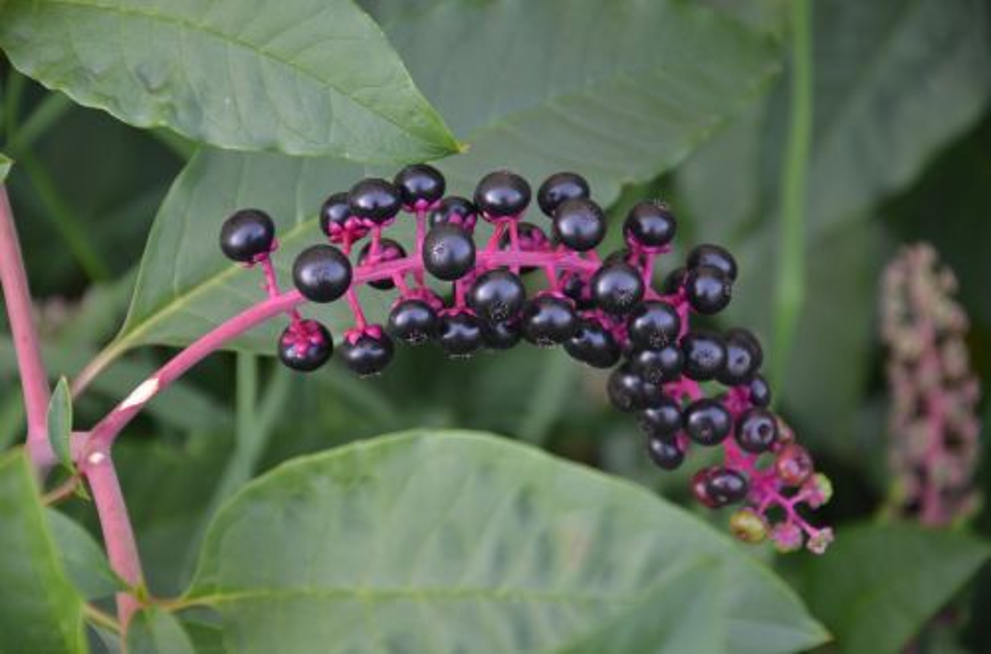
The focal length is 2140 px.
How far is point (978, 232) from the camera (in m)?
0.54
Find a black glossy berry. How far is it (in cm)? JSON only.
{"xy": [322, 274], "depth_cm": 30.0}
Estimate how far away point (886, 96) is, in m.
0.48
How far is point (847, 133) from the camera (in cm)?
47.6
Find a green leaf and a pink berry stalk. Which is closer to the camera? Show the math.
Green leaf: at (60, 423), depth ≈ 30.0 cm
Pink berry stalk: at (928, 391), depth ≈ 45.8 cm
Depths: 30.0 < 45.8
Closer: green leaf
